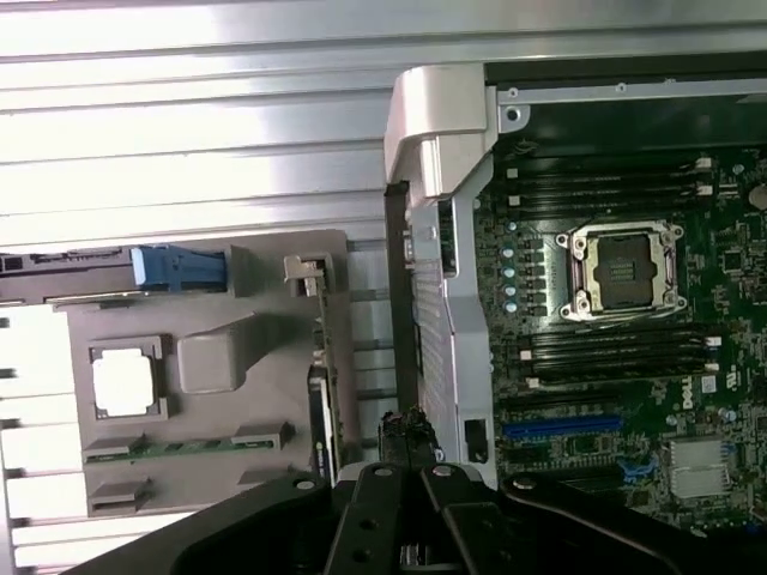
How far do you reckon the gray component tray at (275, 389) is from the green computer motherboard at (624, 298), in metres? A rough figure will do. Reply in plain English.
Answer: Looks like 0.28 m.
